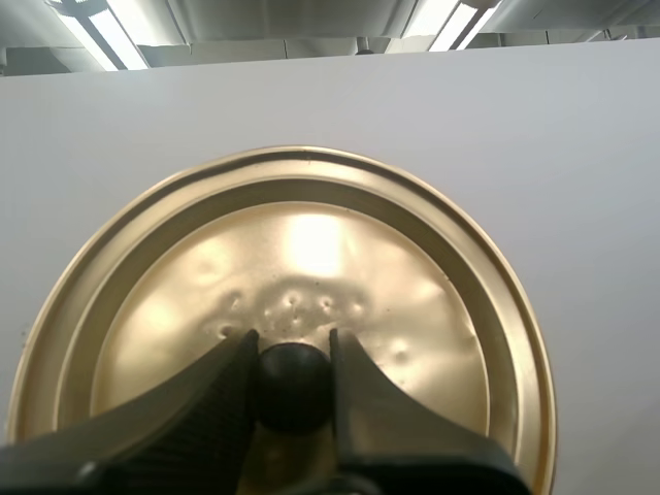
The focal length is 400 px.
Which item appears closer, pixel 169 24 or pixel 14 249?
pixel 14 249

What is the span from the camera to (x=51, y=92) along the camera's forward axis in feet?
1.202

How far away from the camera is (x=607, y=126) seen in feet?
1.406

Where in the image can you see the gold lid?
[308,237]

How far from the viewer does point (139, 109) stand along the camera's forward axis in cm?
37.4

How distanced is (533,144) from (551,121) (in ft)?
0.110

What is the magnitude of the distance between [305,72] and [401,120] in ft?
0.346

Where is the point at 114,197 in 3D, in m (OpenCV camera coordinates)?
(-0.205, -0.045, 0.368)

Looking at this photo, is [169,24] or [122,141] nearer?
[122,141]

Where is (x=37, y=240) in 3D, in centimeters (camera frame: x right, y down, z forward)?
(-27.2, -0.5, 36.0)

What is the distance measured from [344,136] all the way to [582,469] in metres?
0.429

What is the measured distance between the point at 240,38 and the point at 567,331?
1134 millimetres

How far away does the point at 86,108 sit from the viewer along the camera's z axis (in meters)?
0.369

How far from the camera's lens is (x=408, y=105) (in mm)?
403

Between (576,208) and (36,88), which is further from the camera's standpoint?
(576,208)

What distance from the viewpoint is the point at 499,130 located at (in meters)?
0.413

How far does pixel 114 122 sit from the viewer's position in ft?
1.218

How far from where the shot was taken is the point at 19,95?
363 millimetres
